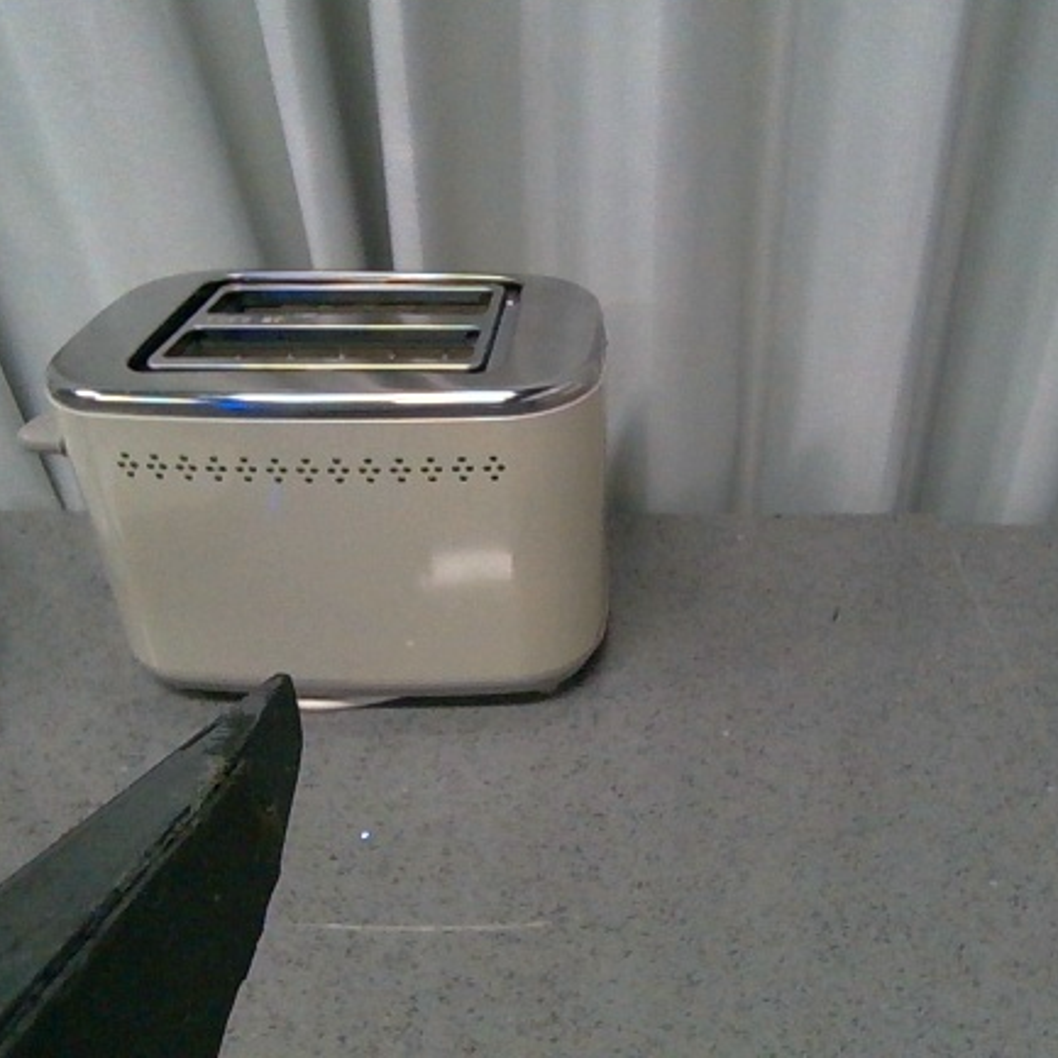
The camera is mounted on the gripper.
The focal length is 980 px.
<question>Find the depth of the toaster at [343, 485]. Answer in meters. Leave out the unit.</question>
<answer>0.423</answer>
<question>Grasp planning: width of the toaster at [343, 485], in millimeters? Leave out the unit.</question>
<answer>238</answer>
